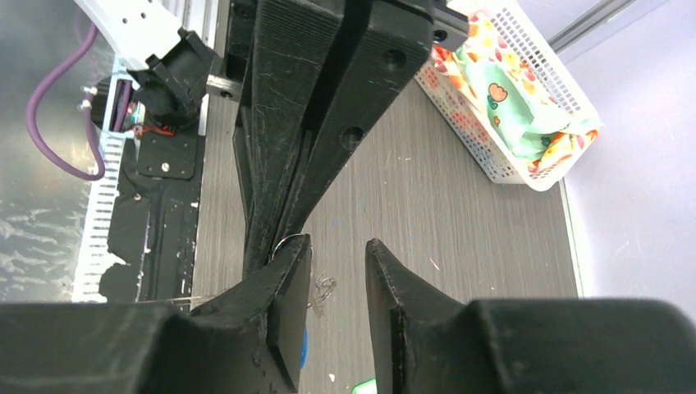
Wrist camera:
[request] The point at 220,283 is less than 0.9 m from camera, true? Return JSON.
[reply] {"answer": true}
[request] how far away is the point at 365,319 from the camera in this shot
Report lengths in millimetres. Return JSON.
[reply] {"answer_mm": 529}
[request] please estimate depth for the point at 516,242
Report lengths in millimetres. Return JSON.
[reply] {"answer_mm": 668}
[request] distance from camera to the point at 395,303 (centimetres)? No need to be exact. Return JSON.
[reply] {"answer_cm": 8}
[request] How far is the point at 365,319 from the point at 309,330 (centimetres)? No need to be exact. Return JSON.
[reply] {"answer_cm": 9}
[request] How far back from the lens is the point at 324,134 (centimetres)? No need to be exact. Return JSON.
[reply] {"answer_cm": 13}
